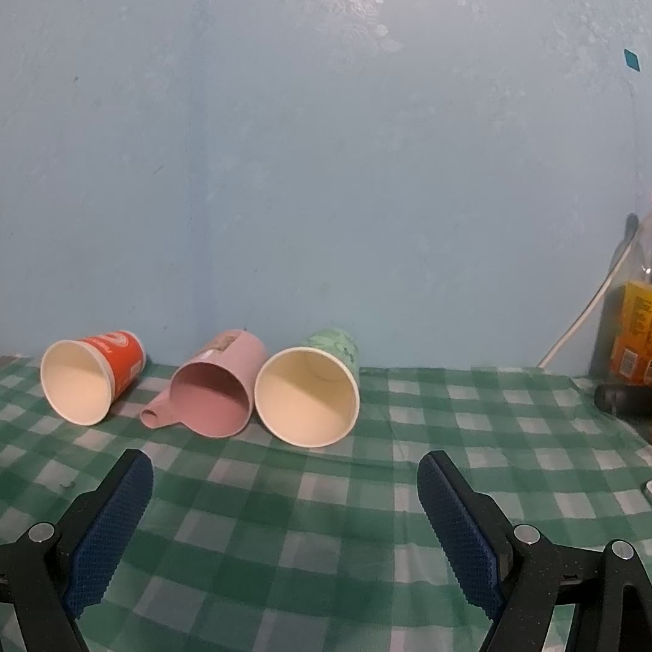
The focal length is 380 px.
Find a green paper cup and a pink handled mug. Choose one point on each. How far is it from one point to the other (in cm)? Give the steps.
Green paper cup: pixel (306, 391), depth: about 38.0 cm
Pink handled mug: pixel (208, 396), depth: about 34.8 cm
Gap in the image plane: about 9.4 cm
Depth gap = 38.0 - 34.8 = 3.2 cm
Straight-line distance = sqrt(gap in the image plane^2 + depth gap^2) = sqrt(9.4^2 + 3.2^2) = 9.9 cm
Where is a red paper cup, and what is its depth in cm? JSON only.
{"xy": [81, 374], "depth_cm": 38.1}
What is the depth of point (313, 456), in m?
0.303
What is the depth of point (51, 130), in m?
0.360
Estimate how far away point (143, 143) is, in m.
0.364
